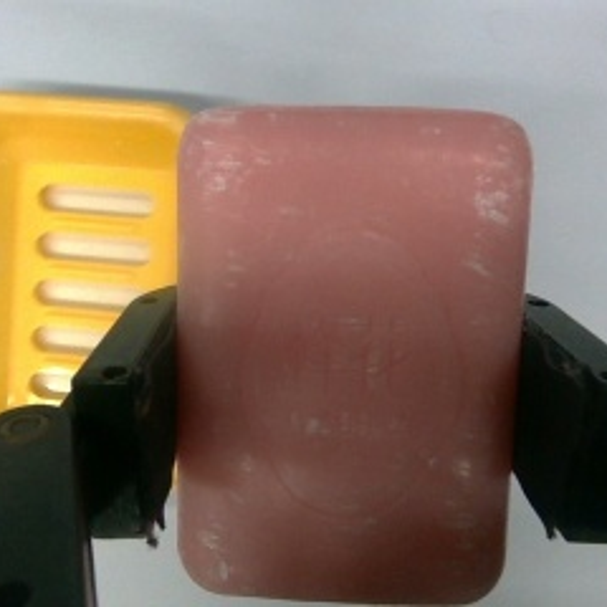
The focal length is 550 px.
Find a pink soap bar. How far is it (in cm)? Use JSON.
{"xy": [357, 208], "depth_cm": 7.1}
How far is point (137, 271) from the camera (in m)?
0.200
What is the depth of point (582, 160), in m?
0.200
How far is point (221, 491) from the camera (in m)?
0.079
